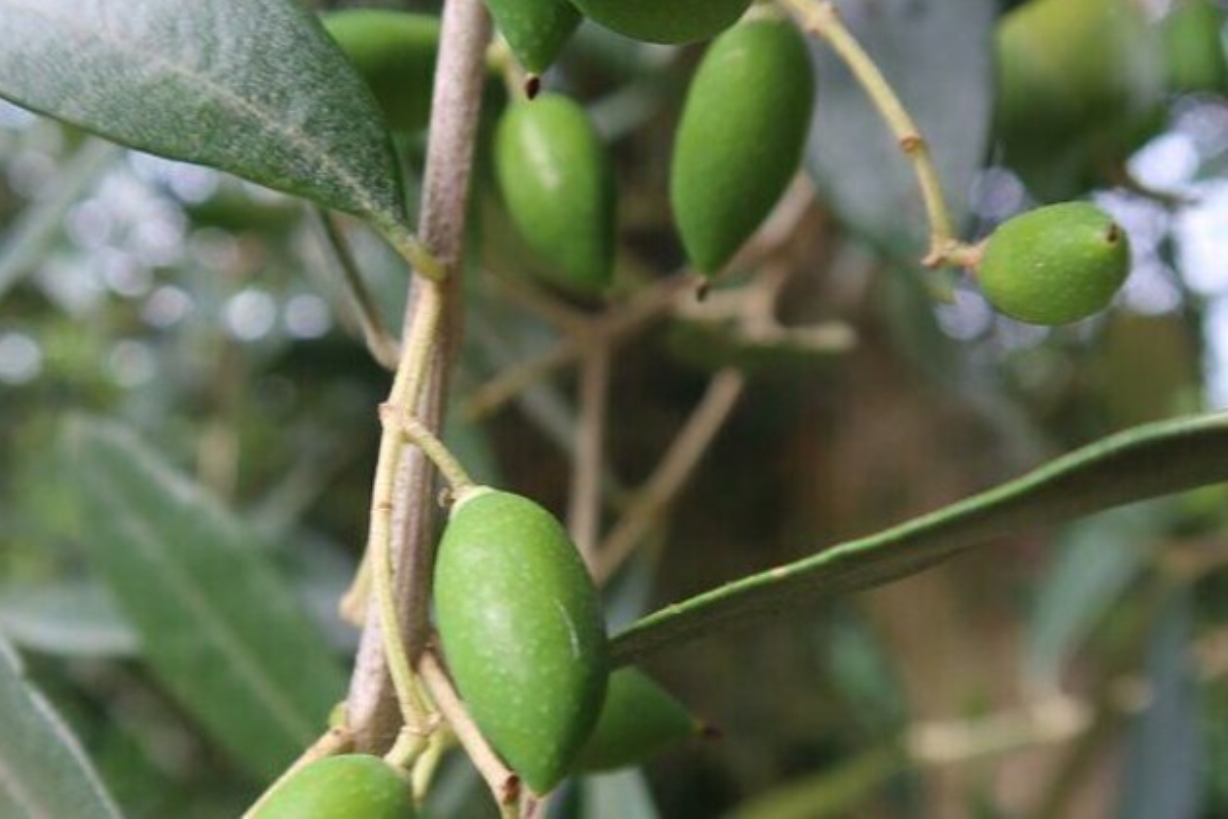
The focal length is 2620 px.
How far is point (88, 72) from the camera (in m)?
0.16
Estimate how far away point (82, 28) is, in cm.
16.7
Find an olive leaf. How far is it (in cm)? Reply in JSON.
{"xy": [158, 57], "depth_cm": 16.5}
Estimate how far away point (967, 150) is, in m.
0.21
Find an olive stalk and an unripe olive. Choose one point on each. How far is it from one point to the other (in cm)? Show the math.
Olive stalk: at (885, 107), depth ≈ 17.0 cm
Unripe olive: at (520, 633), depth ≈ 13.9 cm
Offset in the image plane ≈ 3.9 cm
Depth offset = 17.0 − 13.9 = 3.1 cm
Distance = √(offset in the image plane² + depth offset²) = √(3.9² + 3.1²) = 5.0 cm
